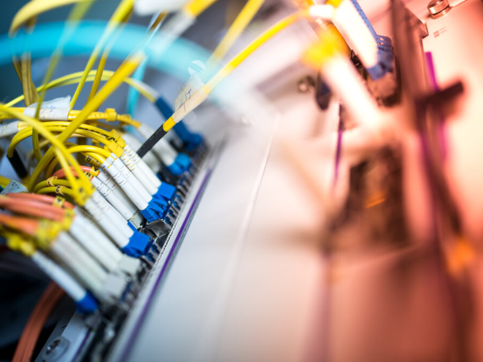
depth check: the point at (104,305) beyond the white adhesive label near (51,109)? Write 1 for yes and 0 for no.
0

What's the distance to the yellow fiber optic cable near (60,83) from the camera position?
27.7 cm.

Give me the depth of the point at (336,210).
20.6 cm.

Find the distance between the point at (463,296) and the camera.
16.2 cm.

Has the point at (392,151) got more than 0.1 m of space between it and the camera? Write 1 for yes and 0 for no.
1

